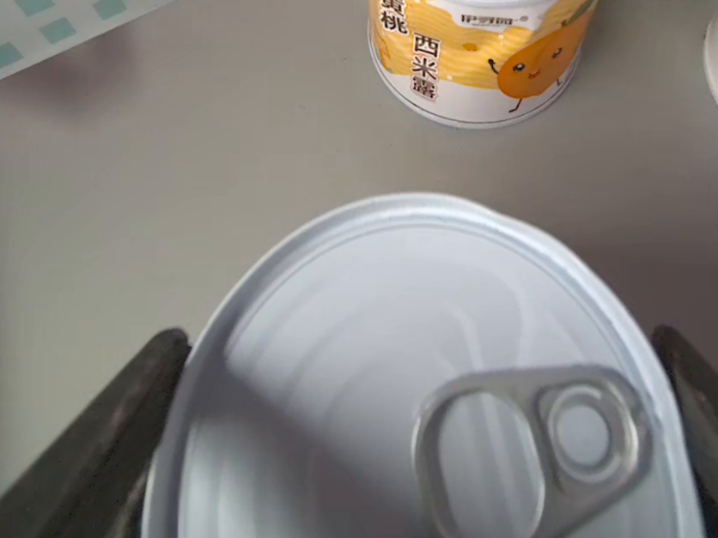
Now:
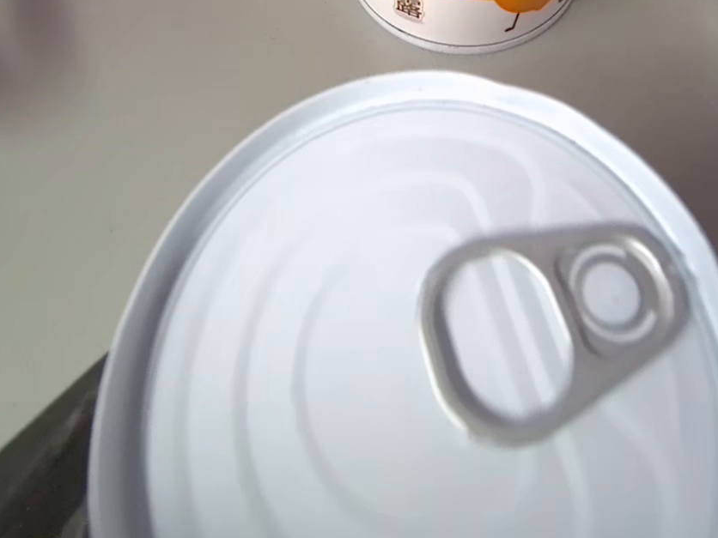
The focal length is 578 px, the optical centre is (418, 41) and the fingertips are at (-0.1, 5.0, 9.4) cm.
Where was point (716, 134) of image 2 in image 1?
[693, 215]
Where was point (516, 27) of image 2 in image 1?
[519, 109]
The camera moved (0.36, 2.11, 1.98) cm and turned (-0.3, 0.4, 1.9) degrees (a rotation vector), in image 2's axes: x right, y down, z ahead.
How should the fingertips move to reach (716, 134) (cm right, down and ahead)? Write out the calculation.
In image 1: (693, 215)
Lens distortion: small, but non-square pixels can throw off triangulation
Estimated depth ≈ 14.9 cm
Right of the camera ≈ 7.7 cm
Down from the camera ≈ 2.2 cm
Offset = (right, down, depth) - fingertips = (7.7, 2.2, 14.9) - (-0.1, 5.0, 9.4) = (7.8, -2.8, 5.5) cm
Is that point where the fingertips would close? no
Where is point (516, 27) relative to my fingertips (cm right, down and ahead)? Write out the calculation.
In image 1: (519, 109)
Lens distortion: small, but non-square pixels can throw off triangulation
Estimated depth ≈ 15.9 cm
Right of the camera = (x - centre x) · depth / focal length = (516 - 418) · 15.9 / 578 = 2.7 cm
Down from the camera = (y - centre y) · depth / focal length = (27 - 41) · 15.9 / 578 = -0.4 cm
Offset = (right, down, depth) - fingertips = (2.7, -0.4, 15.9) - (-0.1, 5.0, 9.4) = (2.8, -5.4, 6.5) cm
Is that point where the fingertips would close? no
